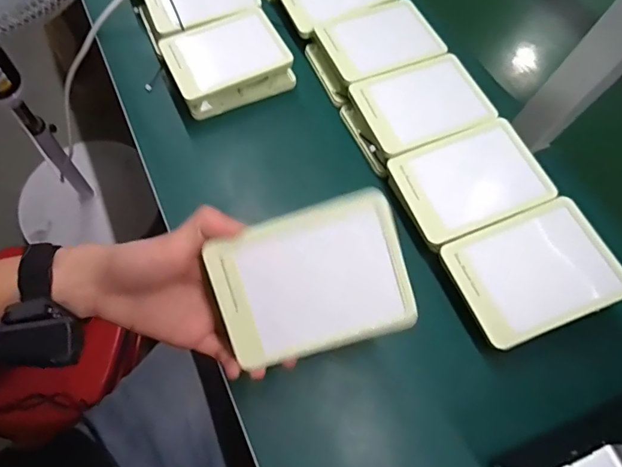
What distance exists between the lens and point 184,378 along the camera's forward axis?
1.647 feet

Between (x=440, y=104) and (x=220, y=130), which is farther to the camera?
(x=440, y=104)

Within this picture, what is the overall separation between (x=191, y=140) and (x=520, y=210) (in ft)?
1.167

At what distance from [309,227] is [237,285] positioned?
67 mm

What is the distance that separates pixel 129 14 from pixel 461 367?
56.6cm

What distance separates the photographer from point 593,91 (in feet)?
1.393

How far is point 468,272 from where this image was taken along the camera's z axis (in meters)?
0.427

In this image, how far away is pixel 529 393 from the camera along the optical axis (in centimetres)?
41.1

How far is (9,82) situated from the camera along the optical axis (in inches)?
25.38

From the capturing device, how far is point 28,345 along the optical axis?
0.948ft

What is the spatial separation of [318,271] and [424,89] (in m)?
0.386

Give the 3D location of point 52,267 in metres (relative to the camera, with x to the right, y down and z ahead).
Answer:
(-0.198, 0.026, 0.318)

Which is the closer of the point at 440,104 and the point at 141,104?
the point at 141,104

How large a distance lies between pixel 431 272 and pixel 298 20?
34.1 cm

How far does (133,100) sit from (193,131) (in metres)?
0.081

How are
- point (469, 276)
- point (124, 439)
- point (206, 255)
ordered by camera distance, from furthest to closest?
point (124, 439) → point (469, 276) → point (206, 255)

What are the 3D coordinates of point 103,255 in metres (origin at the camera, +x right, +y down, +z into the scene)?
(-0.156, 0.017, 0.317)

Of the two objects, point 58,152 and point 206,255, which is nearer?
point 206,255

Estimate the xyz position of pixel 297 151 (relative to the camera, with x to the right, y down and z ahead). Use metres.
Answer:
(-0.017, -0.098, 0.512)

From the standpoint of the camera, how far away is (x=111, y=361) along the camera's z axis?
663 mm

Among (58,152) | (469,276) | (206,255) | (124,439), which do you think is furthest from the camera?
(58,152)

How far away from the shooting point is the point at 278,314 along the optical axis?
1.048 feet

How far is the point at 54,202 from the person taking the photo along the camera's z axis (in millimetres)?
1110
